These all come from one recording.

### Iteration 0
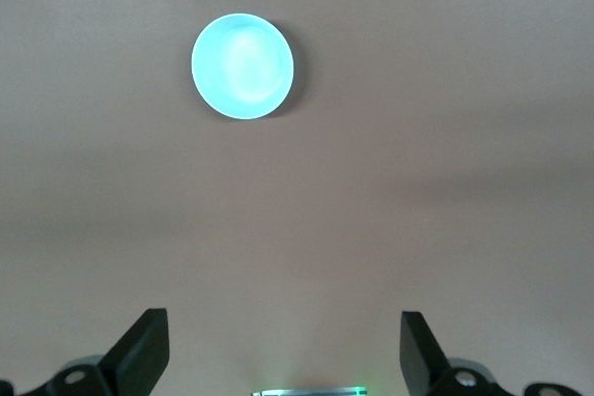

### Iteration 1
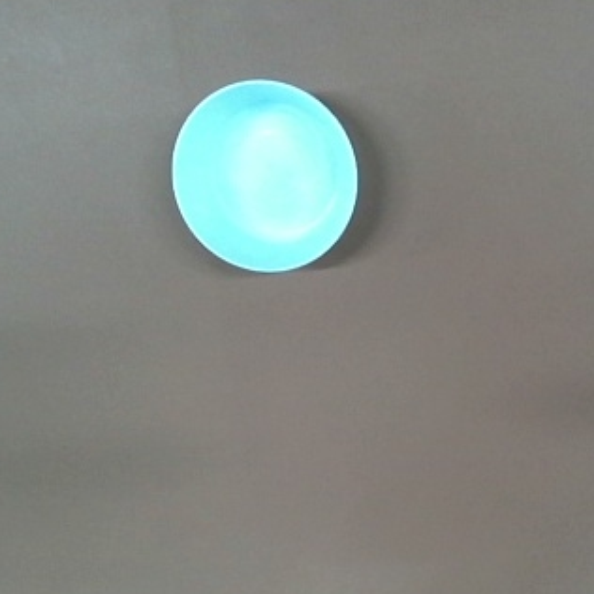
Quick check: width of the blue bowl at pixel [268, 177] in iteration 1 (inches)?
4.8 inches
